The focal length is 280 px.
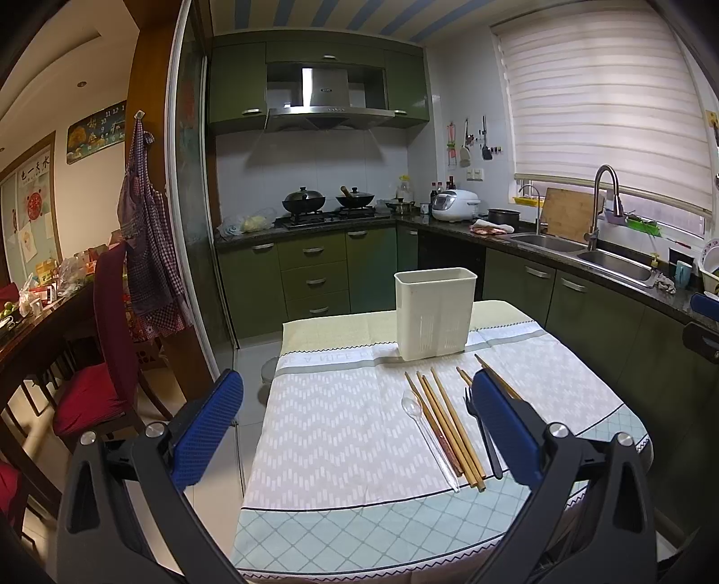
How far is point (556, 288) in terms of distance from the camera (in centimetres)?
87.5

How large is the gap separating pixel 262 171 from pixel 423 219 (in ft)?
4.38

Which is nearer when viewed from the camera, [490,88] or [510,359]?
[510,359]

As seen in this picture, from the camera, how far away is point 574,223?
1.13 m

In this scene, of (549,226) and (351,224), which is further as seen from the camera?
(351,224)

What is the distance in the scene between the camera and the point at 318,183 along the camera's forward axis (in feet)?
7.25

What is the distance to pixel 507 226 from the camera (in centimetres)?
126.0

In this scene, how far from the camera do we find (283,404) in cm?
41.5

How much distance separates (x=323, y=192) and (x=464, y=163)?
120.2 cm

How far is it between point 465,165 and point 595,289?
1533 millimetres

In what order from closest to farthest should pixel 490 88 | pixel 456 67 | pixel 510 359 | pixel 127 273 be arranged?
pixel 510 359
pixel 127 273
pixel 490 88
pixel 456 67

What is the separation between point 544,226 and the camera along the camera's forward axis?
1287mm

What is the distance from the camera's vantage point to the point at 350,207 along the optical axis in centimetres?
208.7

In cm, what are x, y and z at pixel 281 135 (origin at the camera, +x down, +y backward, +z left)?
(-132.8, -196.8, 62.8)

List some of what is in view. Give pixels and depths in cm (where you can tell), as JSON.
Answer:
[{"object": "clear plastic spoon", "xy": [425, 426]}, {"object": "black plastic fork", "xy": [484, 431]}, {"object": "white slotted utensil holder", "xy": [434, 311], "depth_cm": 47.3}]

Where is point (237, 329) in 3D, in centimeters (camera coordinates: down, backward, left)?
(24.1, -184.8, 86.1)

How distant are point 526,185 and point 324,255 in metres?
1.47

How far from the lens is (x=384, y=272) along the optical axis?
2.10m
